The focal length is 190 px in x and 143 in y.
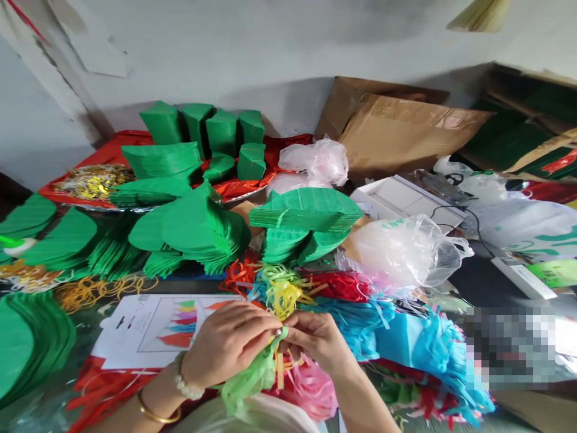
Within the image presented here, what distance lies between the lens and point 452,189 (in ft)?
3.210

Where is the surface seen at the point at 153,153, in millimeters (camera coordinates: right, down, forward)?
(-419, -260, 564)

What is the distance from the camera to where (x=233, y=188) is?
2.341 feet

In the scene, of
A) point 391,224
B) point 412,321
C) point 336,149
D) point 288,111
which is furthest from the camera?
point 288,111

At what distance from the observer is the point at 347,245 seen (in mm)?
570

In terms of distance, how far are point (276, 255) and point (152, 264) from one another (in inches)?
12.33

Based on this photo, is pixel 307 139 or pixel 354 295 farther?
pixel 307 139

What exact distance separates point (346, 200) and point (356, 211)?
0.043 m

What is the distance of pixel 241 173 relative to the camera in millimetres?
799

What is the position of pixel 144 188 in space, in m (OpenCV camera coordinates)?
(-0.469, -0.118, 0.589)

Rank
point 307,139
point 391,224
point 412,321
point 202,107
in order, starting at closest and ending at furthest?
point 412,321 → point 391,224 → point 202,107 → point 307,139

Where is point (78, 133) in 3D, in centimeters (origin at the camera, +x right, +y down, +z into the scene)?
(-94.1, -49.1, 79.6)

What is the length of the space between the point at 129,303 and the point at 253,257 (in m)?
0.340

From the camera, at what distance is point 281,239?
0.437 metres

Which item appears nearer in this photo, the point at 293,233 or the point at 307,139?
the point at 293,233

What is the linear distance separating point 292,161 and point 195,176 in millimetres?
410

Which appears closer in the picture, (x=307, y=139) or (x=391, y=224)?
(x=391, y=224)

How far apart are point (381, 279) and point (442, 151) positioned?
32.80 inches

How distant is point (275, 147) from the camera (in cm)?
101.9

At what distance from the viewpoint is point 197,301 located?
463mm

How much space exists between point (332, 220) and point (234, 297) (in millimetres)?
373

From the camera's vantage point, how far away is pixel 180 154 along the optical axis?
62.5 centimetres

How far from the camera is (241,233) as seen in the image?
535 millimetres
